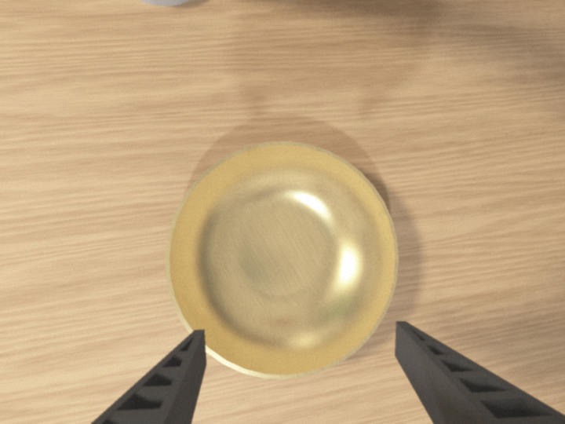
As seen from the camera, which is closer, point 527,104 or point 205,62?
point 205,62

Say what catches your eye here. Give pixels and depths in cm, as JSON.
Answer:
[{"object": "bowl", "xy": [282, 260], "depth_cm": 29.0}]

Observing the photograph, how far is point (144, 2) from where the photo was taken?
29.5 centimetres

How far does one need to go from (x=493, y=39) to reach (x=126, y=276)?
424 millimetres

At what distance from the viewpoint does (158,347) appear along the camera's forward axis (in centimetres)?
27.4

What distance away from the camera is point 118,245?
0.906 feet

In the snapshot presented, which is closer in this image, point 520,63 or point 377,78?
point 377,78

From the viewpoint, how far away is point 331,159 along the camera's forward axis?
10.30 inches

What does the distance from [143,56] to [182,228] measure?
16.1 centimetres

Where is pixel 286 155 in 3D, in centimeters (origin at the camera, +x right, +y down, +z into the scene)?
(0.4, -4.6, 26.8)

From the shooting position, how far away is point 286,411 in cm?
28.4

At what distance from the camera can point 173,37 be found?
29.6 cm

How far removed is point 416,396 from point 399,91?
11.27 inches

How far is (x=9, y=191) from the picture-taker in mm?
268

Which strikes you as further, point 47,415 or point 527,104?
point 527,104

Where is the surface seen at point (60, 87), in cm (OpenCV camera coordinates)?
(-18.8, -10.5, 27.9)

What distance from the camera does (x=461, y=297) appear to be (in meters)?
0.314

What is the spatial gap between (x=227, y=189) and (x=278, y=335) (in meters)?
0.127
